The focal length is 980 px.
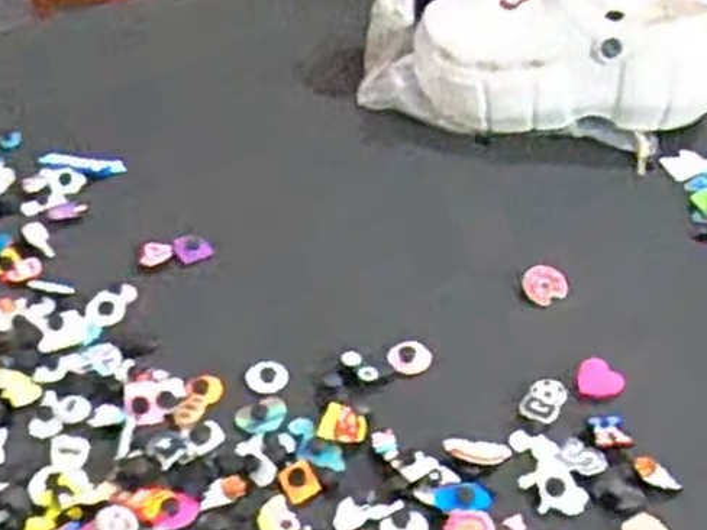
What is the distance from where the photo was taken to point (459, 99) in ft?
2.684

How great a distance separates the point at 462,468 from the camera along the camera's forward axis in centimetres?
55.0

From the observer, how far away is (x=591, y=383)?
23.53 inches

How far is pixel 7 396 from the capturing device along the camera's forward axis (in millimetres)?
607

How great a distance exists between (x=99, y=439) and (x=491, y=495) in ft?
0.772

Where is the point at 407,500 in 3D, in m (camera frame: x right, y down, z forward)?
(0.030, 0.130, 0.535)

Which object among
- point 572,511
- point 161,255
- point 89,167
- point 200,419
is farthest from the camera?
point 89,167

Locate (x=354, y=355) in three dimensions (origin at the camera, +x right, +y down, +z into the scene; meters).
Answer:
(0.001, 0.057, 0.612)

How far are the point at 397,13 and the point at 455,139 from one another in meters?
0.196

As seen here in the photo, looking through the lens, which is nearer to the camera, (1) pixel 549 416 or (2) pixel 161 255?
(1) pixel 549 416

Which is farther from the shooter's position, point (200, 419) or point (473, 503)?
point (200, 419)

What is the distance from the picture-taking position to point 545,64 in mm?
784

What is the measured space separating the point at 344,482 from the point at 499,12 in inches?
16.93

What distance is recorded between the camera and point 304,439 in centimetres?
57.2

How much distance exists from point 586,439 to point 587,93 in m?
0.336

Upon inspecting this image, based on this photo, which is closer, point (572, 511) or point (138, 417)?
point (572, 511)

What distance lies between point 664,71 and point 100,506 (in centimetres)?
52.8

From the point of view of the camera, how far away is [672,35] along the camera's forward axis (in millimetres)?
751

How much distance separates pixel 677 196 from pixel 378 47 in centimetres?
33.0

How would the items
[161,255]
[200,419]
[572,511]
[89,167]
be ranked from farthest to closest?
[89,167], [161,255], [200,419], [572,511]

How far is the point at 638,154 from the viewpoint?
30.70 inches

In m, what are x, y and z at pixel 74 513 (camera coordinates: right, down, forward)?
(-0.153, 0.136, 0.538)

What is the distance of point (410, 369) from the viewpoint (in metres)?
0.615
